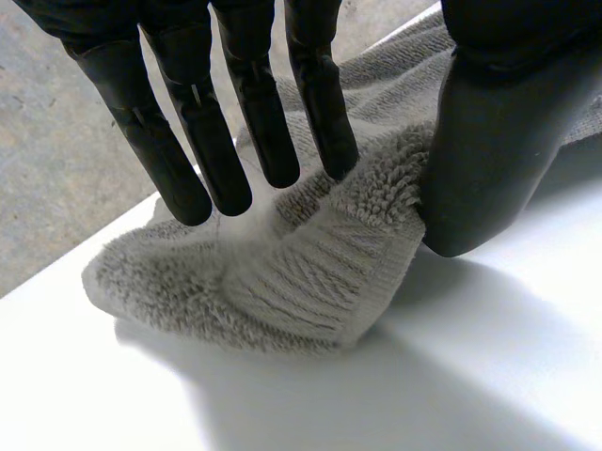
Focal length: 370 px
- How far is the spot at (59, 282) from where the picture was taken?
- 0.402 meters
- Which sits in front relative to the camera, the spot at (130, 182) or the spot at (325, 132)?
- the spot at (325, 132)
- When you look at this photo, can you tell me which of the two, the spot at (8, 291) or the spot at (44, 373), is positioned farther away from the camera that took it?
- the spot at (8, 291)
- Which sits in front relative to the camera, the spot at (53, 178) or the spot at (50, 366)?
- the spot at (50, 366)
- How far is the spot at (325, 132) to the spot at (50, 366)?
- 0.281 meters
